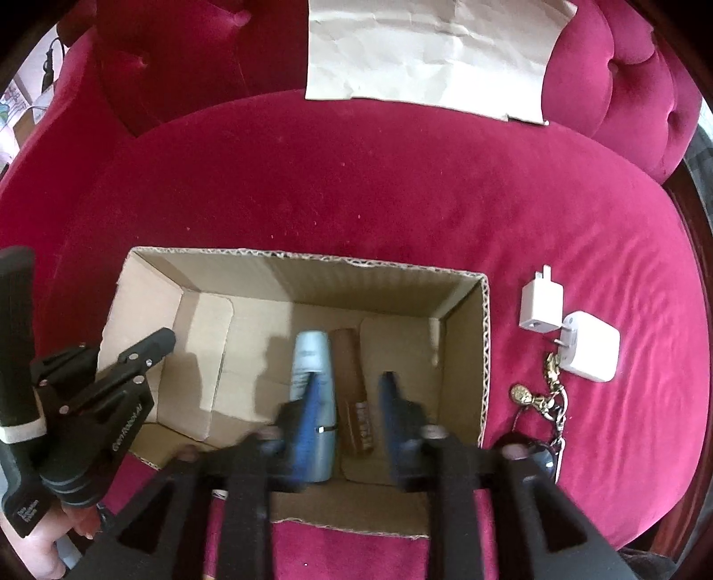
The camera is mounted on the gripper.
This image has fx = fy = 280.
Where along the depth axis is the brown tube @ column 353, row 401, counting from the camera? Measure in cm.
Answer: The brown tube @ column 353, row 401 sits about 14.9 centimetres away.
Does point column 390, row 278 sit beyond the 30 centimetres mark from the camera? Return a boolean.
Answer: False
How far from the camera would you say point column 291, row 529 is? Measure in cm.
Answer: Estimated at 14.0 centimetres.
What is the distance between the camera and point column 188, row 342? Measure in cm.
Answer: Estimated at 17.8 centimetres.
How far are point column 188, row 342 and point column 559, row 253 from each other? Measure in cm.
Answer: It comes to 30.8 centimetres.
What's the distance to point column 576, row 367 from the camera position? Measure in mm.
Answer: Point column 576, row 367 sits about 140 millimetres away.
